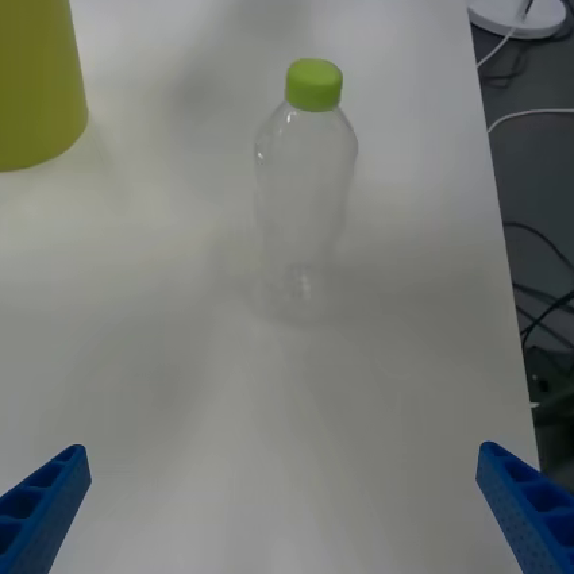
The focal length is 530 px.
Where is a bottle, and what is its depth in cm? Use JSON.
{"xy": [305, 160], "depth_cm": 31.2}
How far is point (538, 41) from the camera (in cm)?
221.5
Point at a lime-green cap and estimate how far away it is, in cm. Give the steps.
Pixel: (305, 84)
Edge pixels: (287, 82), (341, 88)
Size in the image = sqrt((341 - 287)^2 + (88 - 82)^2) = 54 px
Physical size ≈ 3.0 cm
Distance = focal length * physical size / size in the image = 530 * 3.0 / 54 = 29.4 cm
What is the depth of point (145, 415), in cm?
38.4
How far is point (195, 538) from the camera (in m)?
0.339
